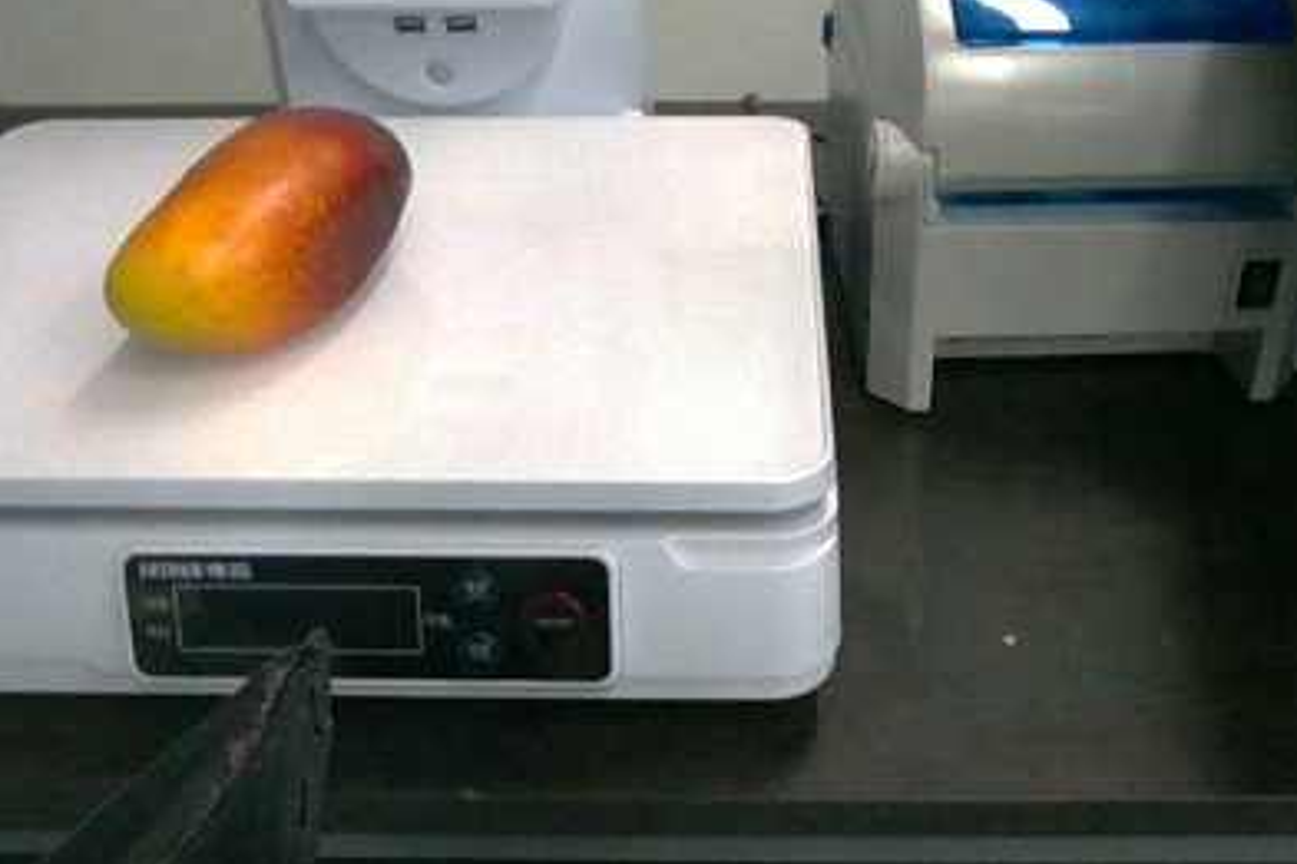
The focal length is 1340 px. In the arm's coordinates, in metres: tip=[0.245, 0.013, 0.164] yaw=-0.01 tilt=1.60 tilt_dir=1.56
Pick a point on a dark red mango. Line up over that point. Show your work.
Dark red mango: pixel (266, 226)
Going straight down, the gripper lands: below the picture
Error right in the picture ≈ -0.149 m
Error up in the picture ≈ 0.276 m
Picture right, in the arm's axes = (cos(yaw), sin(yaw)) = (cos(-0.01), sin(-0.01)) = (1.000, -0.010)
Picture up, in the arm's axes = (-sin(yaw), cos(yaw)) = (0.010, 1.000)
Move = error right * picture right + error up * picture up = -0.149 * (1.000, -0.010) + 0.276 * (0.010, 1.000) = (-0.146, 0.277) m
Target = tip + move = (0.245, 0.013) + (-0.146, 0.277) = (0.099, 0.290) m
Distance to move = sqrt((-0.146)^2 + 0.277^2) = 0.313 m
Lined up before the move (within 0.02 m)? 0.313 >= 0.02, so no
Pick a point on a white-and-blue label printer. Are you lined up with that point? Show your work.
White-and-blue label printer: pixel (1076, 140)
Going straight down, the gripper lands: below the picture
Error right in the picture ≈ 0.107 m
Error up in the picture ≈ 0.388 m
Picture right, in the arm's axes = (cos(yaw), sin(yaw)) = (cos(-0.01), sin(-0.01)) = (1.000, -0.010)
Picture up, in the arm's axes = (-sin(yaw), cos(yaw)) = (0.010, 1.000)
Move = error right * picture right + error up * picture up = 0.107 * (1.000, -0.010) + 0.388 * (0.010, 1.000) = (0.111, 0.387) m
Target = tip + move = (0.245, 0.013) + (0.111, 0.387) = (0.356, 0.400) m
Distance to move = sqrt(0.111^2 + 0.387^2) = 0.403 m
Lined up (within 0.02 m)? 0.403 >= 0.02, so no
